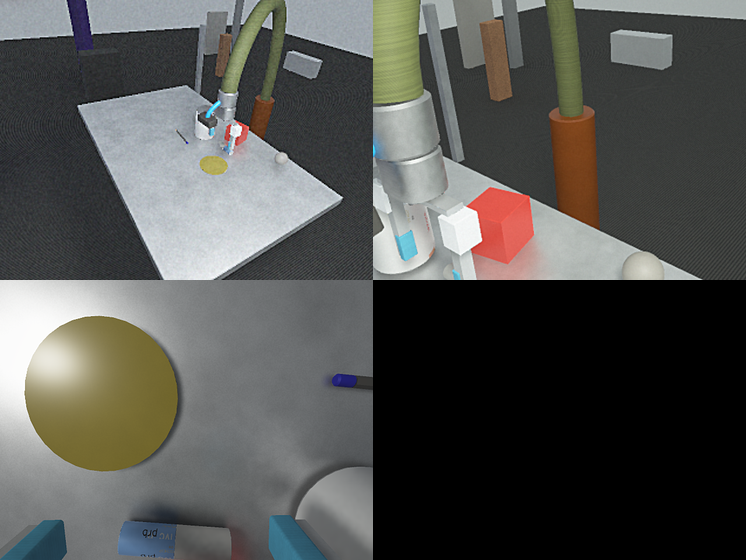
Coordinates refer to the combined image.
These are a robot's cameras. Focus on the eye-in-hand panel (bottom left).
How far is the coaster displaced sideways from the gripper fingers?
left by 1.7 inches
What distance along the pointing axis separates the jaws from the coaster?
1.7 inches
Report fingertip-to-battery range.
1.5 inches
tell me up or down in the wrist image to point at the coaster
up
